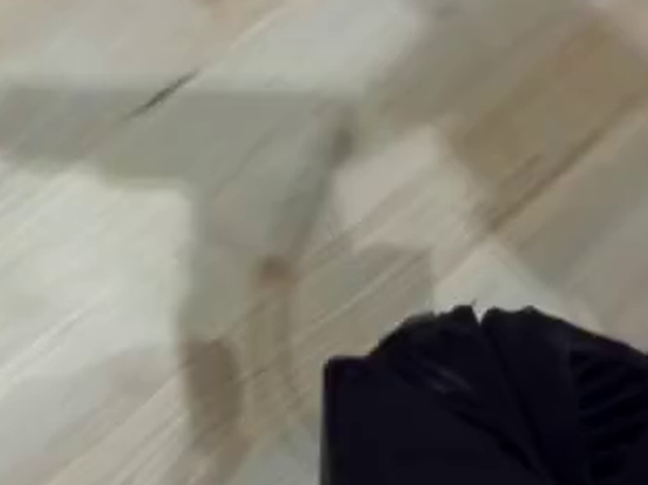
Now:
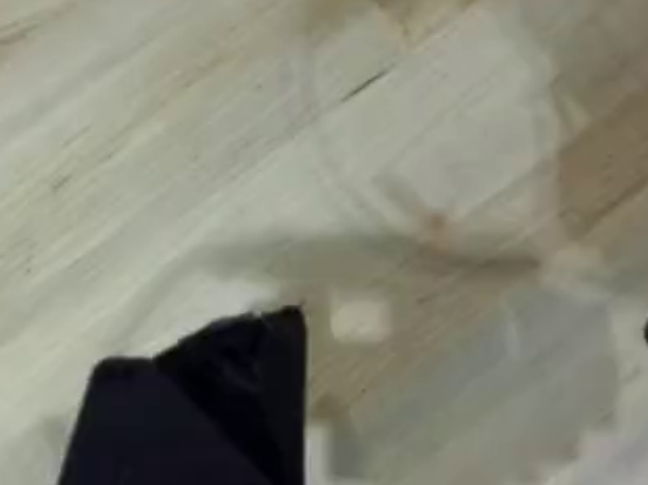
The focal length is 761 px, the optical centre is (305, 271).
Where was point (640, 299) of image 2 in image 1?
hidden
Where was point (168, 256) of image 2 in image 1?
out of view
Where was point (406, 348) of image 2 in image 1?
[238, 434]
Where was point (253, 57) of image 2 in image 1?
[6, 47]
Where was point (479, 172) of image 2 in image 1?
[322, 207]
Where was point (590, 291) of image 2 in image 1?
hidden
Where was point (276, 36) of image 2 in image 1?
[39, 17]
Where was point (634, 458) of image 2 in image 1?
out of view
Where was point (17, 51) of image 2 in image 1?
out of view
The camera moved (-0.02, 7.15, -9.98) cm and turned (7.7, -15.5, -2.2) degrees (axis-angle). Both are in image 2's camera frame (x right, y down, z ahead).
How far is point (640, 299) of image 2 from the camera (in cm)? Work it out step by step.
Match in image 1: hidden, so can't triangulate
Estimated depth ~ 40.4 cm
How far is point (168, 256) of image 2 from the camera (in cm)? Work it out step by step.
Match in image 1: out of view, so can't triangulate
Estimated depth ~ 41.5 cm
